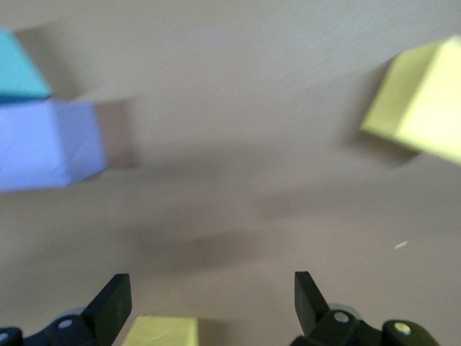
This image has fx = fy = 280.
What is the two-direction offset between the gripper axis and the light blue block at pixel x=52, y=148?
left by 119 mm; up by 74 mm
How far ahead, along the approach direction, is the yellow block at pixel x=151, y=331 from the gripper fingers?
108 mm
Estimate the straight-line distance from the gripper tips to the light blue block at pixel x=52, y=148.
148 mm
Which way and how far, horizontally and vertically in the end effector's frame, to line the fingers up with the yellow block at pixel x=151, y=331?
left by 71 mm; down by 114 mm
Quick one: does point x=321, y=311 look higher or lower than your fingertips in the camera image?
lower
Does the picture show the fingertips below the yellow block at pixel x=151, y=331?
no
